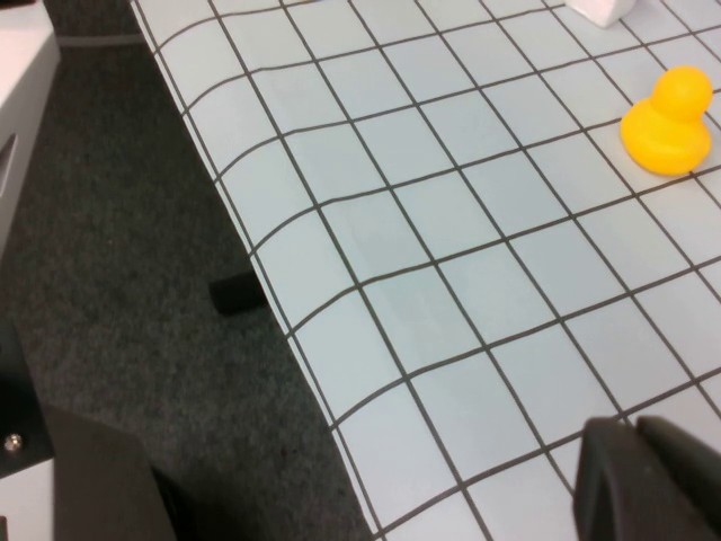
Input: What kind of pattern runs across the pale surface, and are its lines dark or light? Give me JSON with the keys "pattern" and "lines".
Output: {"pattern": "grid", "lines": "dark"}
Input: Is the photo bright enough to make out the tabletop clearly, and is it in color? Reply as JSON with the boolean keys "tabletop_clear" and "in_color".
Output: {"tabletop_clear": true, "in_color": true}
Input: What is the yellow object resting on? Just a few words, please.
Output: A white surface with dark grid lines
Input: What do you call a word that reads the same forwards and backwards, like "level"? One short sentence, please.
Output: A word like that is called a palindrome.
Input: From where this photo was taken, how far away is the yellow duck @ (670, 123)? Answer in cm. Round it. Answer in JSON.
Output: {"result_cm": 34}
